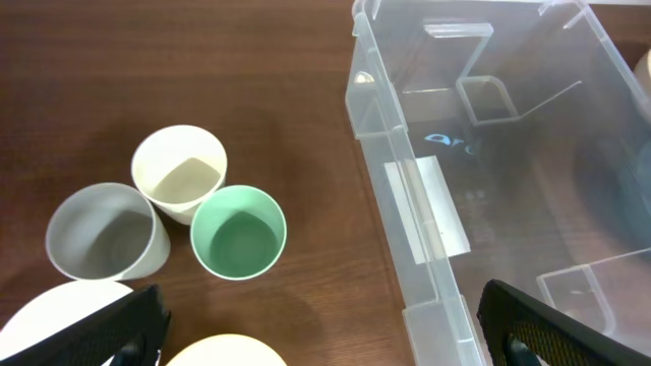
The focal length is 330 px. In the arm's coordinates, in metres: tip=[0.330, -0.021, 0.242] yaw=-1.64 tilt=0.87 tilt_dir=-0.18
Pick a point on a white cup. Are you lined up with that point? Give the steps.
White cup: pixel (179, 161)
Where the gripper would land if lowered vertically: (288, 319)
Offset right in the image ~ -0.118 m
Offset up in the image ~ 0.143 m
Image right, in the arm's axes = (cos(yaw), sin(yaw)) = (cos(-1.64), sin(-1.64)) = (-0.069, -0.998)
Image up, in the arm's axes = (-sin(yaw), cos(yaw)) = (0.998, -0.069)
Move = offset right * image right + offset up * image up = -0.118 * (-0.069, -0.998) + 0.143 * (0.998, -0.069) = (0.151, 0.108) m
Target = tip + move = (0.330, -0.021) + (0.151, 0.108) = (0.481, 0.087) m
Distance to move = sqrt(0.151**2 + 0.108**2) = 0.186 m
Lined up (within 0.02 m)? 0.186 >= 0.02, so no
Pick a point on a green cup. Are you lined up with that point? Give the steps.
Green cup: pixel (238, 229)
Where the gripper would land if lowered vertically: (288, 319)
Offset right in the image ~ -0.057 m
Offset up in the image ~ 0.085 m
Image right, in the arm's axes = (cos(yaw), sin(yaw)) = (cos(-1.64), sin(-1.64)) = (-0.069, -0.998)
Image up, in the arm's axes = (-sin(yaw), cos(yaw)) = (0.998, -0.069)
Move = offset right * image right + offset up * image up = -0.057 * (-0.069, -0.998) + 0.085 * (0.998, -0.069) = (0.089, 0.051) m
Target = tip + move = (0.330, -0.021) + (0.089, 0.051) = (0.419, 0.030) m
Distance to move = sqrt(0.089**2 + 0.051**2) = 0.103 m
Lined up (within 0.02 m)? 0.103 >= 0.02, so no
